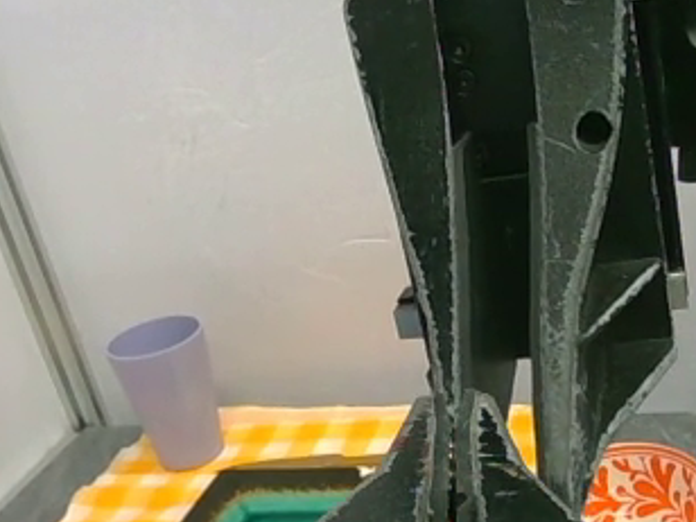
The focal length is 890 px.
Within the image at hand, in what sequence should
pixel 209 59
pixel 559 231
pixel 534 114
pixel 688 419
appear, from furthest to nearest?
1. pixel 209 59
2. pixel 688 419
3. pixel 534 114
4. pixel 559 231

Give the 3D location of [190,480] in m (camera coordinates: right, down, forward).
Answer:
(-0.140, 0.199, 0.817)

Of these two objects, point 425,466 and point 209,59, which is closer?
point 425,466

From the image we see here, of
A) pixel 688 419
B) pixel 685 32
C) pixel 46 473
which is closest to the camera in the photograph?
pixel 685 32

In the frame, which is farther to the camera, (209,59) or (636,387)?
(209,59)

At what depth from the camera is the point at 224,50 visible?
812 mm

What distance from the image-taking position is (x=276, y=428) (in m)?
0.867

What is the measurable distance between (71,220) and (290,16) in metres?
0.323

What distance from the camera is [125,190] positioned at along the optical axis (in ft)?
2.962

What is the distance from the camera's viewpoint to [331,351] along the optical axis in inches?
35.45

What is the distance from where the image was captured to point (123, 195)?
2.971 ft

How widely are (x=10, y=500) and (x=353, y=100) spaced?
494 mm

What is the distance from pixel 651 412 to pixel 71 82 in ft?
2.018

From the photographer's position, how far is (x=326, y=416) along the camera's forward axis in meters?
0.869

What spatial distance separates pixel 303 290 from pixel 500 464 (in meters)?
0.775

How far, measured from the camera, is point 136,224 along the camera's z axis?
2.999 feet

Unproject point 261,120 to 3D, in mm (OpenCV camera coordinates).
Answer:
(-76, -126, 828)

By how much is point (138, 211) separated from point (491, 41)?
2.439ft

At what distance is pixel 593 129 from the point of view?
0.184 meters

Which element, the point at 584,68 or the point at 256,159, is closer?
the point at 584,68

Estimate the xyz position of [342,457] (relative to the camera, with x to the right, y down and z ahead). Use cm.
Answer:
(-0.4, 17.5, 78.8)

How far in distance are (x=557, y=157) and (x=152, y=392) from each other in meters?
0.675

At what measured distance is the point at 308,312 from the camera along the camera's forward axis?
890 millimetres
